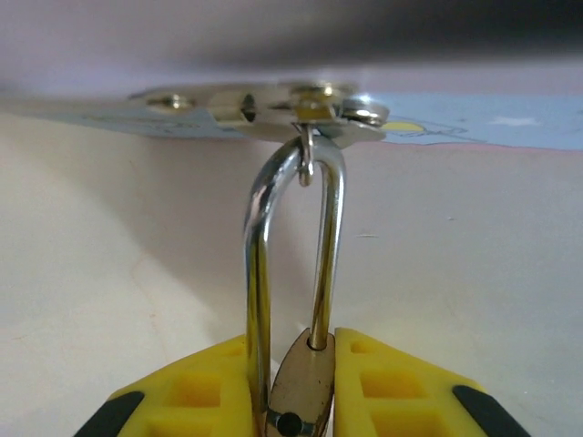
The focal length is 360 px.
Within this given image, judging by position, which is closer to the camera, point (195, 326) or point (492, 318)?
point (492, 318)

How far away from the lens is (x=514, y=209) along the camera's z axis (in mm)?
80

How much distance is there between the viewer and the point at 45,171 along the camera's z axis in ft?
0.493

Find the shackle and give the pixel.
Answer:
[257,264]

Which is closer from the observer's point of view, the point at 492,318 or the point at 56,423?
the point at 492,318

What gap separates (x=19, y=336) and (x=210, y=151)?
0.141 meters

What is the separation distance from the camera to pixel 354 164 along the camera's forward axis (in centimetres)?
9.5

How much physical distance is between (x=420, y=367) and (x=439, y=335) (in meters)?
0.022

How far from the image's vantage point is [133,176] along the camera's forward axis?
0.129 m

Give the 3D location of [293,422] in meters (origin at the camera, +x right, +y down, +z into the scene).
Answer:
(0.000, 0.041, 0.071)

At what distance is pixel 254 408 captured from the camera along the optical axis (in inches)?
2.69

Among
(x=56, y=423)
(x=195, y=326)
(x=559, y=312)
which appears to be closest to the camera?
(x=559, y=312)

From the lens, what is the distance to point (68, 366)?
0.155m

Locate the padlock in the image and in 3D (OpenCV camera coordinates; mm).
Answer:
(300, 387), at (2, 36, 76)

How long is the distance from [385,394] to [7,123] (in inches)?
7.34

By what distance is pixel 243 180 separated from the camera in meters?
0.109

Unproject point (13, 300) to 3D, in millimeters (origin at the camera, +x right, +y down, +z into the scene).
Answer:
(-133, 39, 169)

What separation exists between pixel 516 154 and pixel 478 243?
0.022 metres

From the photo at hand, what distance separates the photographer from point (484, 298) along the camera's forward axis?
3.32 inches
